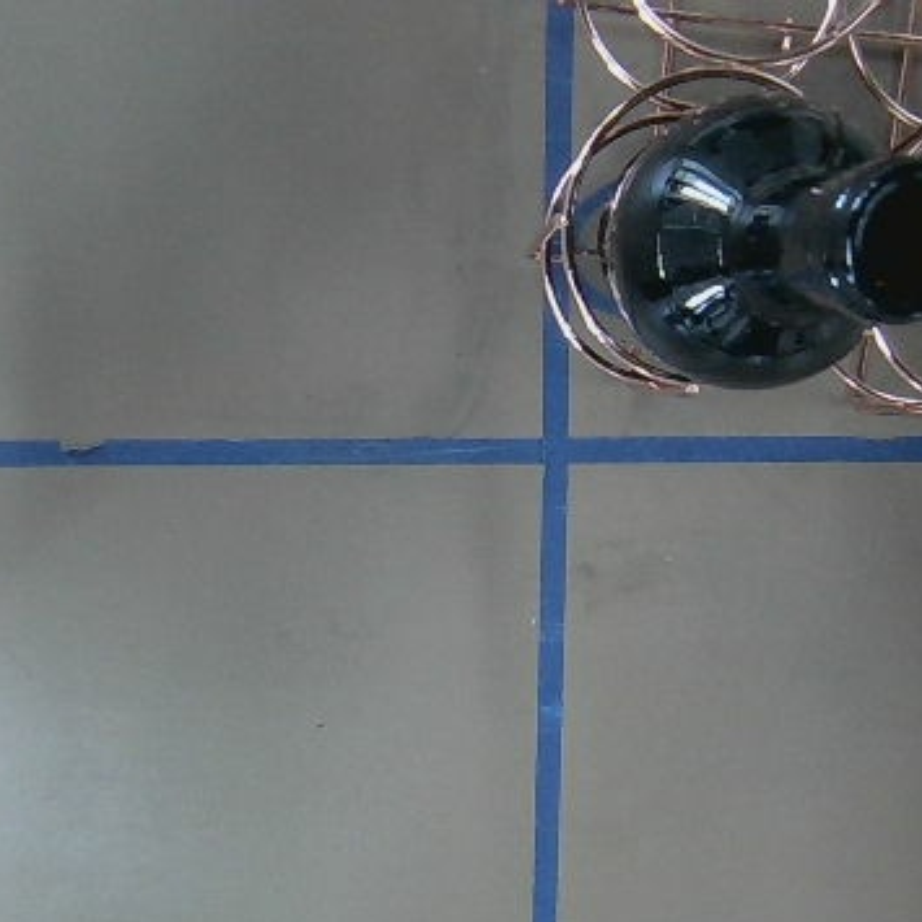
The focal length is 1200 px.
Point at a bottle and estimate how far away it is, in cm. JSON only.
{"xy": [770, 235], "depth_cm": 25.4}
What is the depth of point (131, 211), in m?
0.443
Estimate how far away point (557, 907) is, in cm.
49.8
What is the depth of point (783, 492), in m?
0.466
